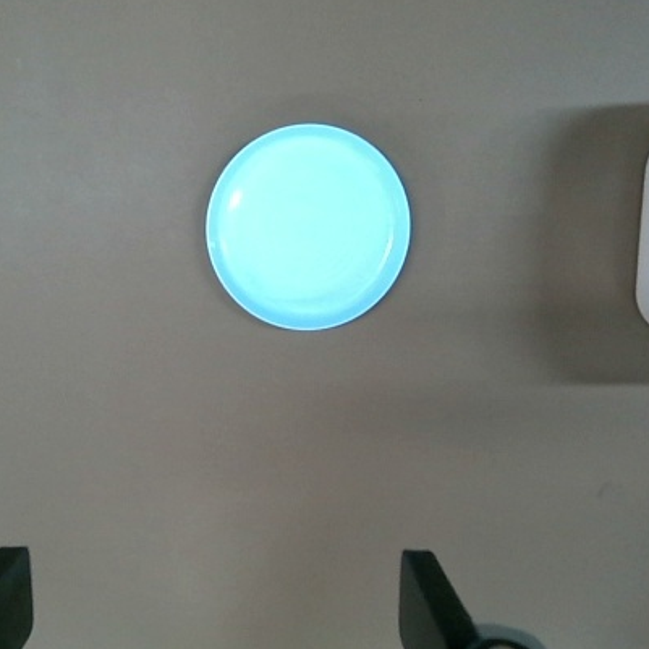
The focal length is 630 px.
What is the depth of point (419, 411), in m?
0.620
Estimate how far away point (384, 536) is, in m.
0.645
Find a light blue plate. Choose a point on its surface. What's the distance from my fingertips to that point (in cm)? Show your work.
Where the fingertips would meet: pixel (215, 585), depth ≈ 16.4 cm
Light blue plate: pixel (308, 216), depth ≈ 58.2 cm
Forward = object depth − fingertip depth = 58.2 − 16.4 = 41.8 cm
Right of the fingertips ≈ 6.0 cm
Down from the fingertips ≈ -18.5 cm
Total distance = √(forward² + right² + down²) = √(41.8² + 6.0² + (-18.5)²) = 46.1 cm
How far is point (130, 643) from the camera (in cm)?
67.9
